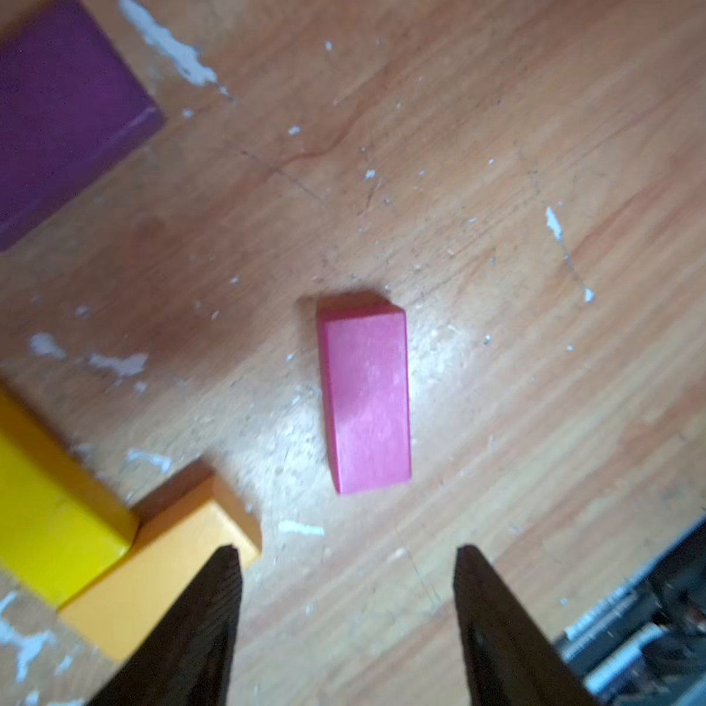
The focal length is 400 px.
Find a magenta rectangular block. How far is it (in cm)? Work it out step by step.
Location: (363, 342)
Opposite edges: (361, 309), (372, 489)
Apparent span = sqrt((372 - 361)**2 + (489 - 309)**2) = 180 px
Actual span ~ 6.0 cm
Depth = focal length * actual span / apparent span = 400 * 6.0 / 180 = 13.3 cm
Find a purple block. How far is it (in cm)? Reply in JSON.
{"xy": [50, 111], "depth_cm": 9.9}
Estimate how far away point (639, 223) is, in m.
0.158
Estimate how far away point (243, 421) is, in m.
0.141
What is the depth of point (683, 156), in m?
0.156
